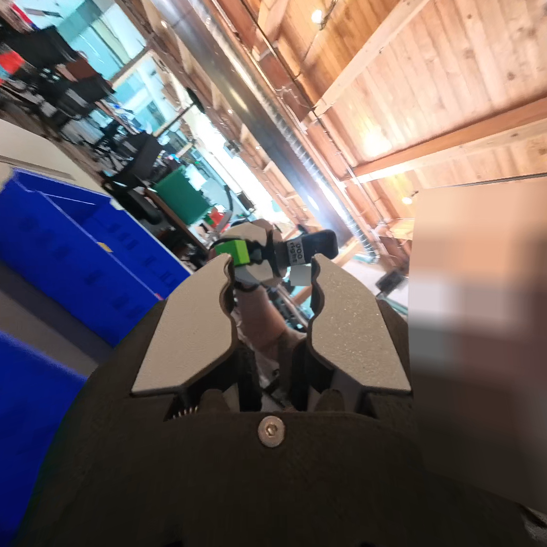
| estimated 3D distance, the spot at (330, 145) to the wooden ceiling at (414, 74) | 179.0 centimeters |
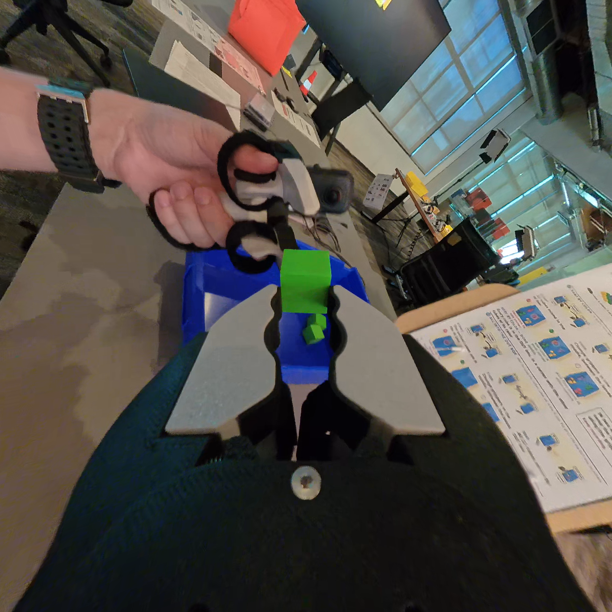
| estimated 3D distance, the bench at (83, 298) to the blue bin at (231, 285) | 18.3 centimeters |
